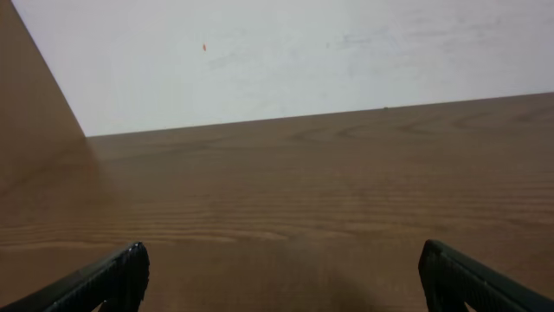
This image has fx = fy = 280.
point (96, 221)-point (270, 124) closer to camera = Point (96, 221)
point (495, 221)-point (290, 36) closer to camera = Point (495, 221)
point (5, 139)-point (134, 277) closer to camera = Point (134, 277)
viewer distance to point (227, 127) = 62 cm
